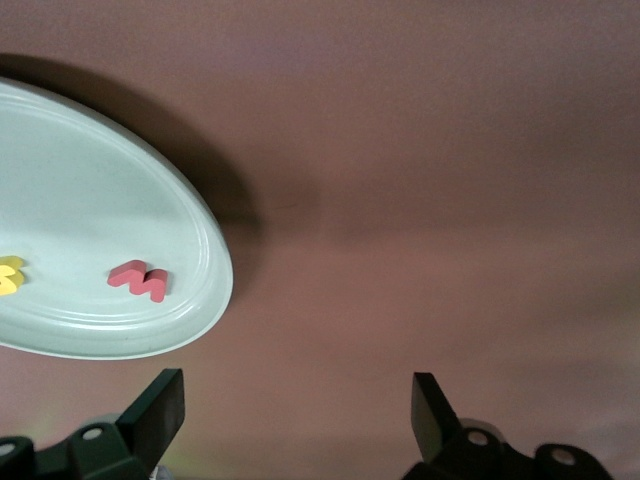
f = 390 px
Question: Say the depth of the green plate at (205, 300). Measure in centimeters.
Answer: approx. 24.7 centimeters

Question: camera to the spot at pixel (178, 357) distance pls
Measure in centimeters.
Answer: approx. 32.2 centimeters

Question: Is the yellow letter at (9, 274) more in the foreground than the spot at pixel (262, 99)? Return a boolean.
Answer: false

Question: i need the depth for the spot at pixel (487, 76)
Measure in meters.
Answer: approx. 0.170 meters

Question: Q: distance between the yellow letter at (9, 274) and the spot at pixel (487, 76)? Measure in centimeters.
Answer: approx. 28.1 centimeters

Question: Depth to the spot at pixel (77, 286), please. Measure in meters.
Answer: approx. 0.249 meters

